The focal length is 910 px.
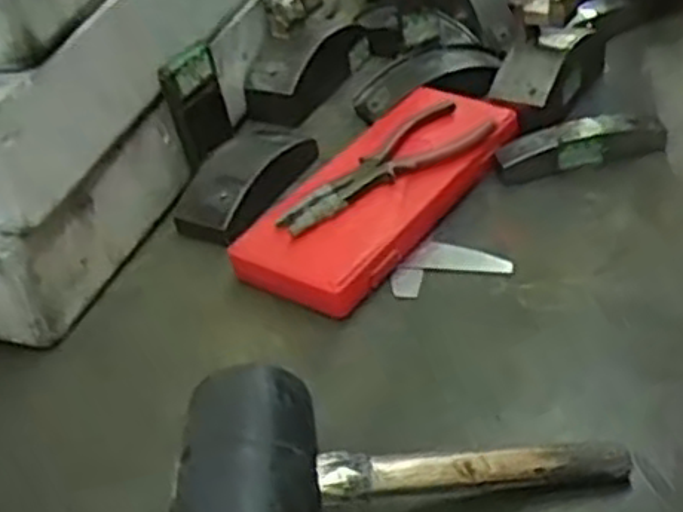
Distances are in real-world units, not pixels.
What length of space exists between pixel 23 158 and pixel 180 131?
0.180 m

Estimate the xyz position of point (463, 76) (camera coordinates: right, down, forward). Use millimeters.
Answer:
(109, -159, 808)

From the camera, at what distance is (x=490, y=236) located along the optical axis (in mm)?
668

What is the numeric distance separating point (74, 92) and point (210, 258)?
0.500 feet

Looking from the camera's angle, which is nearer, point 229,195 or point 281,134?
point 229,195

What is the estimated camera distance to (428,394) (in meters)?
0.552

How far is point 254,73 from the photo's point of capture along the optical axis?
81.5cm

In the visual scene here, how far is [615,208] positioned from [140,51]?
364 mm

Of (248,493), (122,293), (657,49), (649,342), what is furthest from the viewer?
(657,49)

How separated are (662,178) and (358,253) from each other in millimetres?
255

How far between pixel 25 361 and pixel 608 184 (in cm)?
43.9

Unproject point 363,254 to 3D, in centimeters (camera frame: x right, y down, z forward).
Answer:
(1.5, -0.1, 63.4)

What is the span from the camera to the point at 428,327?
23.53 inches

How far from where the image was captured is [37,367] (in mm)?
625

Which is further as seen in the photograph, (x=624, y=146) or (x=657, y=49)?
(x=657, y=49)

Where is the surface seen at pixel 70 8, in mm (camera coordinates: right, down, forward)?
(-161, -148, 578)

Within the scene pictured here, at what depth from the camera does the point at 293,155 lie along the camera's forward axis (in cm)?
74.0

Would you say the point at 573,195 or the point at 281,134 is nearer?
the point at 573,195

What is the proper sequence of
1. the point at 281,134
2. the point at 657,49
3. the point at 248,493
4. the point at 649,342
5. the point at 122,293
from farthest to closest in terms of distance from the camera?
the point at 657,49, the point at 281,134, the point at 122,293, the point at 649,342, the point at 248,493

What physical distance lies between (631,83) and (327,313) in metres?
0.402

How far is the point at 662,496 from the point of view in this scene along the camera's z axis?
0.475 metres

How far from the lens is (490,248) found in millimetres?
660

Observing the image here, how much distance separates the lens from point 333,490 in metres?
0.464
